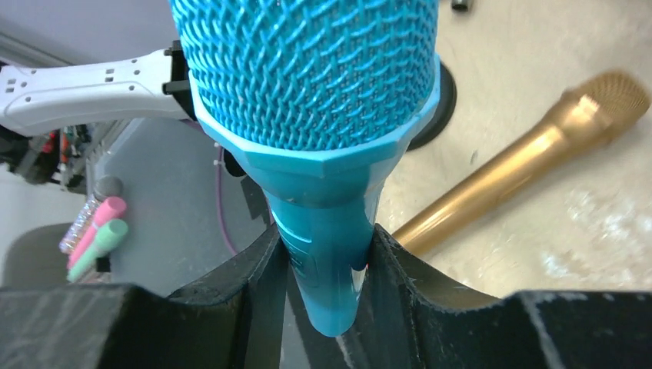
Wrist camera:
Where along the depth axis is pixel (521, 175), counting from the camera? Use cm. A rough figure will do. Return JSON.
Answer: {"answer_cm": 26}
Pixel (555, 68) is how far from the camera? Use cm. A rough figure will do. Return JSON.
Answer: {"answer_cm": 29}
Does pixel (456, 278) fall at a range of less than 20cm from the camera? Return JSON.
Answer: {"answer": false}
For this photo, is pixel (538, 18) or pixel (211, 224) closer to the camera? Return JSON.
Answer: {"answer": "pixel (538, 18)"}
Give me the direct distance from pixel (555, 68) to pixel (211, 224). Use cm. A rough figure will do. Return JSON.
Answer: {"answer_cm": 46}
depth from camera for pixel (563, 239)
Use cm. A rough figure will do. Return JSON.
Answer: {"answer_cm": 26}
How far away from the viewer does pixel (527, 157) sit? Use cm. A rough figure will do. Return JSON.
Answer: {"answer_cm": 25}
dist pixel (538, 18) to pixel (527, 157)? Use cm. A rough figure will do. Return JSON.
Answer: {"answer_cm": 15}
